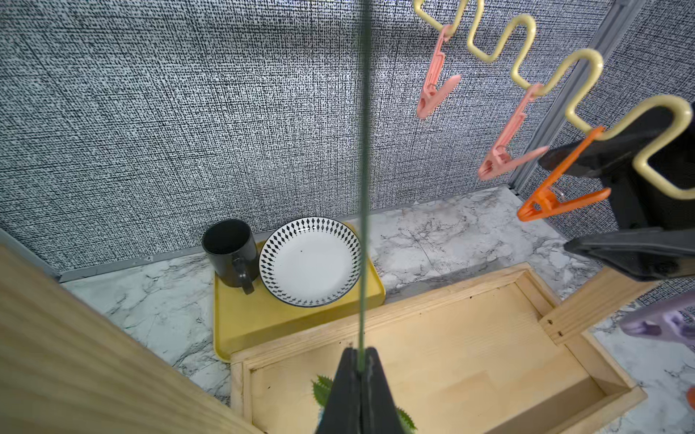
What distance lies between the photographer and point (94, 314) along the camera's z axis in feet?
0.334

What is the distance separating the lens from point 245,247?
41.1 centimetres

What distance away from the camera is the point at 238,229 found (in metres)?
0.449

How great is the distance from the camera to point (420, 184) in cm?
66.5

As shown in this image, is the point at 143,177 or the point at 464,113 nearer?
the point at 143,177

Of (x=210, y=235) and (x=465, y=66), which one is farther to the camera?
(x=465, y=66)

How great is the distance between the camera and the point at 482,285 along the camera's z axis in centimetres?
46.5

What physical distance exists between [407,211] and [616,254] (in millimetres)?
474

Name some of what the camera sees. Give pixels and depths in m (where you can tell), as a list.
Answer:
- black mug [227,251]
- yellow tray [241,330]: 0.407 m
- bare patterned plate [310,262]: 0.501 m

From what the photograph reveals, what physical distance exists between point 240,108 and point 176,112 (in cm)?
9.9

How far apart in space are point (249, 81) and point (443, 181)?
20.58 inches

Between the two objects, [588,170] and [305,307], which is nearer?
[588,170]

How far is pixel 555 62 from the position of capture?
1.794 feet

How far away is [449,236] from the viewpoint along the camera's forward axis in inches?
23.51

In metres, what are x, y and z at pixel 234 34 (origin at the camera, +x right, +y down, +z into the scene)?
(-0.178, -0.258, 0.357)

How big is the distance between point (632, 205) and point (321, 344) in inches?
15.47

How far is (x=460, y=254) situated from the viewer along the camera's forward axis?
0.561 m

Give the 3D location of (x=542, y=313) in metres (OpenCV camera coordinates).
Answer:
(0.361, 0.167, 0.468)
